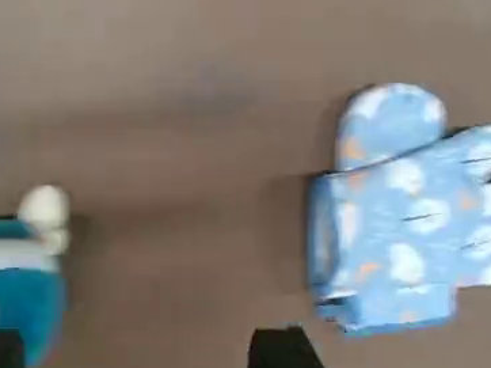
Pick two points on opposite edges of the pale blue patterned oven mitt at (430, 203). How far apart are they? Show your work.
Real size ~ 22.6 cm
Endpoints: (373, 331), (463, 131)
Size in the image = sqrt((463 - 373)**2 + (331 - 131)**2) = 219 px
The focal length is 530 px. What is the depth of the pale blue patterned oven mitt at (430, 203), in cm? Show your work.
Distance = focal length * real size / size in the image = 530 * 22.6 / 219 = 54.7 cm
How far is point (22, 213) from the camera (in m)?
0.459
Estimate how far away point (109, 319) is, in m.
0.520
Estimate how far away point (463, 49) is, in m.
0.518
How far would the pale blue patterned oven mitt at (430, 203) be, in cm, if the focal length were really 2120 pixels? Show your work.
Distance = focal length * real size / size in the image = 2120 * 22.6 / 219 = 218.8 cm
